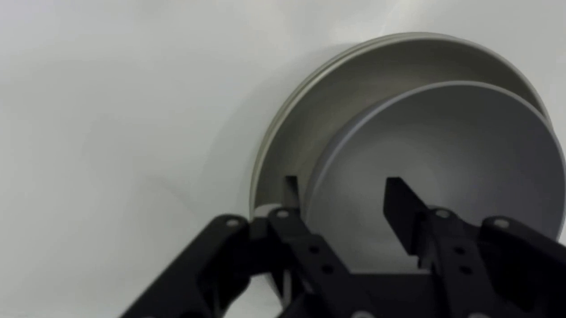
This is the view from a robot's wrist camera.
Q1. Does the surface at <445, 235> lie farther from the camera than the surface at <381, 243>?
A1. No.

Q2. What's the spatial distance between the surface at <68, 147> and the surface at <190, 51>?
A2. Approx. 11.0 centimeters.

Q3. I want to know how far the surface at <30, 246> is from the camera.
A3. Approx. 24.9 centimeters.

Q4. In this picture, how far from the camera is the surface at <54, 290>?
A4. Approx. 26.1 centimeters.

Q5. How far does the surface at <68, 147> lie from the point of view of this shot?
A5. Approx. 23.4 centimeters.

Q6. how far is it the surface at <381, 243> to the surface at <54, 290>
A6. Approx. 26.2 centimeters.

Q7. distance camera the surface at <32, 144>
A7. Approx. 23.0 centimeters.

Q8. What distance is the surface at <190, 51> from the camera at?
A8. Approx. 22.9 centimeters.

